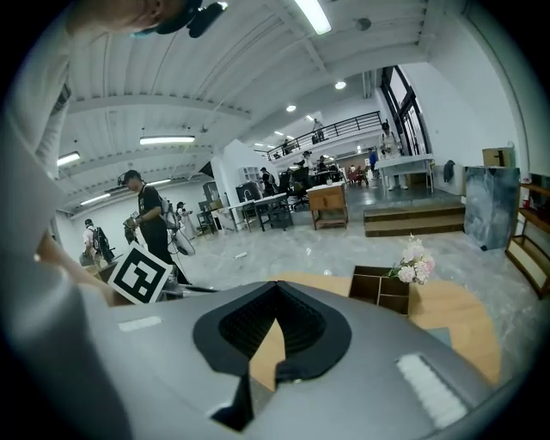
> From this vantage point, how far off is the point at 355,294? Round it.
About 39 centimeters from the camera.
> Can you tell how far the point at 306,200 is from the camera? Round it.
The point at 306,200 sits about 320 centimeters away.
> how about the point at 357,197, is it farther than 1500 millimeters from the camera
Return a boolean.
true
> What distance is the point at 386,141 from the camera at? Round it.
It's roughly 203 centimeters from the lens.
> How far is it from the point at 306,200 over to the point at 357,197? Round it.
It's about 122 centimeters.
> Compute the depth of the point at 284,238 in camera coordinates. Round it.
Maybe 228 centimeters.
